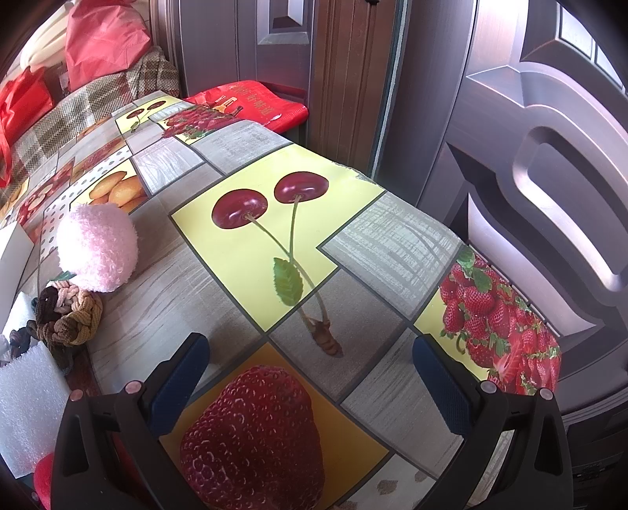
The distance from the camera to the surface at 309,59 minus the distance to the surface at 243,308 comes out to 0.26m.
The additional distance from the camera to the surface at 157,178, beyond the surface at 265,344, is 0.07m.
From where the picture was taken, the surface at 221,445 is about 0.08m away.
The surface at 318,226 lies at roughly 0.15m from the camera.
